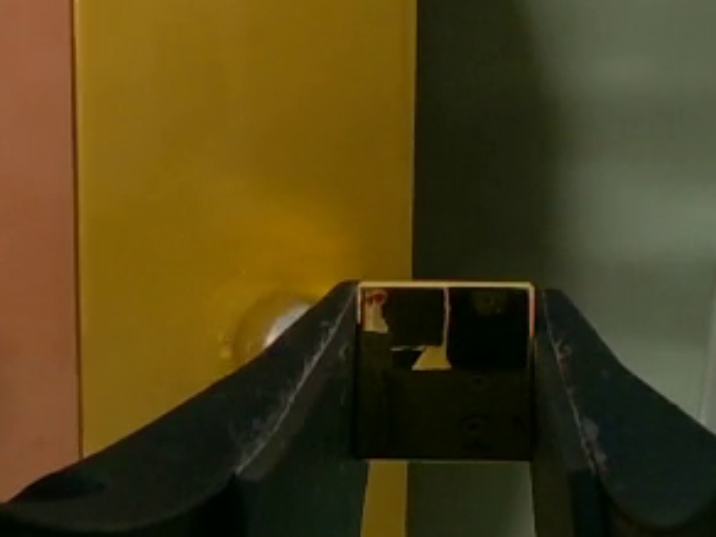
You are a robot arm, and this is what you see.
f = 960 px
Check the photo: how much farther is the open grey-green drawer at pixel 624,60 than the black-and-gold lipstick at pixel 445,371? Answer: Approx. 4.6 inches.
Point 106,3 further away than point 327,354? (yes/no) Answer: Yes.
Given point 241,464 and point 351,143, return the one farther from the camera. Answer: Point 351,143.
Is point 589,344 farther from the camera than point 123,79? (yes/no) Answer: No.
